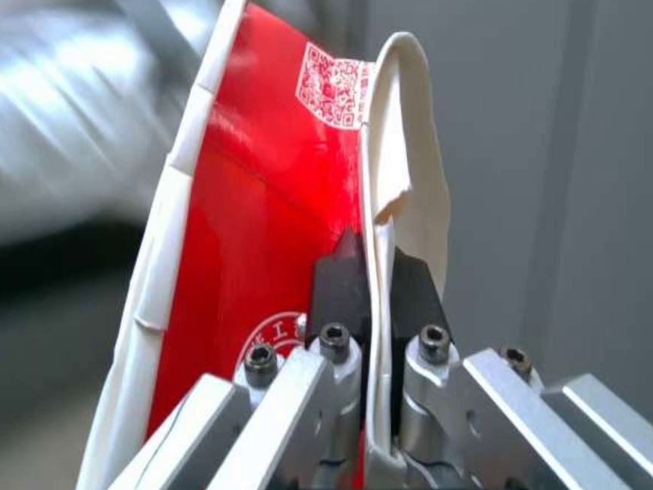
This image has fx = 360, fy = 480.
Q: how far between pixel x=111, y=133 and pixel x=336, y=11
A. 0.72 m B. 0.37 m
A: A
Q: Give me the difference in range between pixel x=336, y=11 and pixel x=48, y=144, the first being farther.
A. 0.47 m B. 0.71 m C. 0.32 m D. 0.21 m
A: A
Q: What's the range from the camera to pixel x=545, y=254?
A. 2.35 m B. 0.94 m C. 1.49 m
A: B
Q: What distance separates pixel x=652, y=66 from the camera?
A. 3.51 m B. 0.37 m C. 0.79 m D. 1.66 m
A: C
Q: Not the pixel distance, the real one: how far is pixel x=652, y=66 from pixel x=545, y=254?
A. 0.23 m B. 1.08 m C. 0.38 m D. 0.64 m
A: C
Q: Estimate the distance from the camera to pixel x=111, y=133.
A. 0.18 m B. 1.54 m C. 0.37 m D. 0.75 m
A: D
